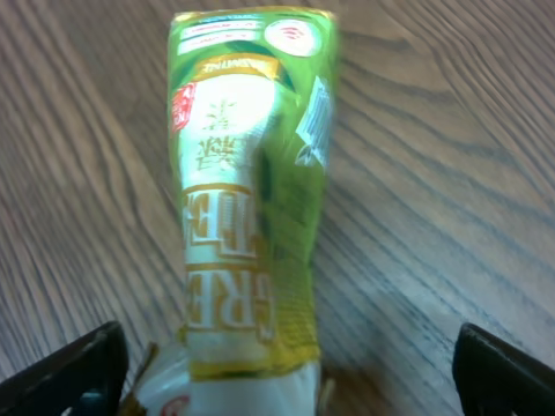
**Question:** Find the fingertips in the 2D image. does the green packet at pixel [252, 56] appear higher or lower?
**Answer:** higher

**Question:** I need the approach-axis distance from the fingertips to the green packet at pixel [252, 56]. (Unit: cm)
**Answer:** 2.9 cm

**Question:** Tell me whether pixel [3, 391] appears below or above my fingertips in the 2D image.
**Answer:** below

